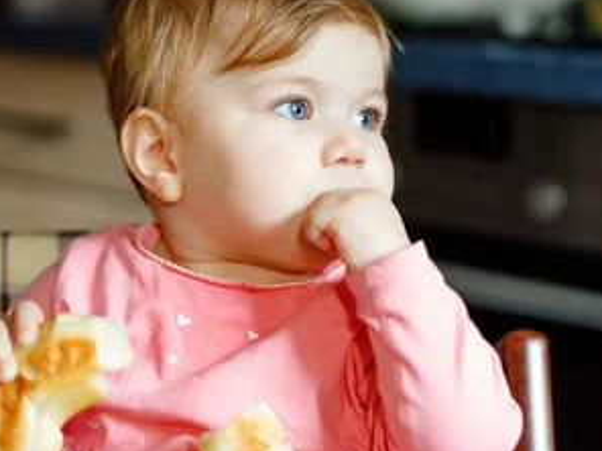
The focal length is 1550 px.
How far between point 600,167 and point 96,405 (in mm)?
847

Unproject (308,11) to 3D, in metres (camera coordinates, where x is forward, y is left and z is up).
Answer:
(0.84, 0.00, 0.12)

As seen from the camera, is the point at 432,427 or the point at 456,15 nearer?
the point at 432,427

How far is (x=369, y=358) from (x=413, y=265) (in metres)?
0.08

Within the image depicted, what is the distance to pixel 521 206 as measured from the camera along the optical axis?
5.35 ft

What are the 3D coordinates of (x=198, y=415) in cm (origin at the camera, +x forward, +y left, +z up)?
(81, 5, -10)

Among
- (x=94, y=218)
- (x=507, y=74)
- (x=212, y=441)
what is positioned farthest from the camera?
(x=94, y=218)

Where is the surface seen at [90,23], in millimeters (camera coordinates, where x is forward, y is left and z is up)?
(2110, 287, 276)

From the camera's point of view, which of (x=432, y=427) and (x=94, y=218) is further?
(x=94, y=218)

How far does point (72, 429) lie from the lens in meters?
0.85

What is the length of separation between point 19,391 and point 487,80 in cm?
97

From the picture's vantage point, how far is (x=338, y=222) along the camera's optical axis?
792 mm

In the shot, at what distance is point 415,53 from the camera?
1697mm

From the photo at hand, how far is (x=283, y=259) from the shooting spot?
0.86 meters

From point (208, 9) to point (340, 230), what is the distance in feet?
0.52

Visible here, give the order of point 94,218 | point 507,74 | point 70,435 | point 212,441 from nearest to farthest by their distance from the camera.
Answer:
point 212,441 → point 70,435 → point 507,74 → point 94,218

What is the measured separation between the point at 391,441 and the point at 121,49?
0.94ft

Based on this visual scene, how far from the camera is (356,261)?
30.6 inches

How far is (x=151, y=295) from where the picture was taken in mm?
878

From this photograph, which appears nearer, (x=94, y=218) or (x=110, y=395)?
(x=110, y=395)

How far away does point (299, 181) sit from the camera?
32.7 inches

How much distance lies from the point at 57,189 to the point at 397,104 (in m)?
0.64

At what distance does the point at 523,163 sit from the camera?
162 centimetres
